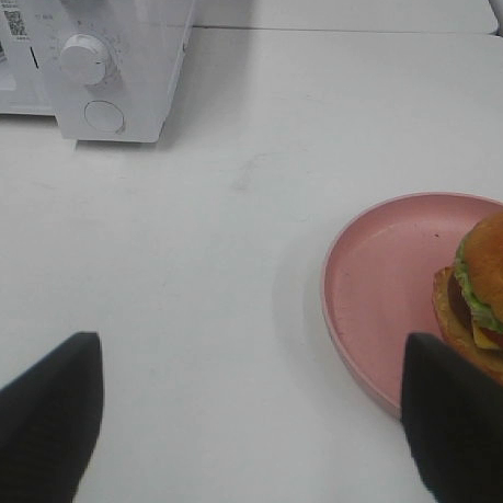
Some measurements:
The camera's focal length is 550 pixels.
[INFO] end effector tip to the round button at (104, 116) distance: 16.8 in.
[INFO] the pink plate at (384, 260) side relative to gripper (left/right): Right.
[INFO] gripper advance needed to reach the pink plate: 11.5 in.
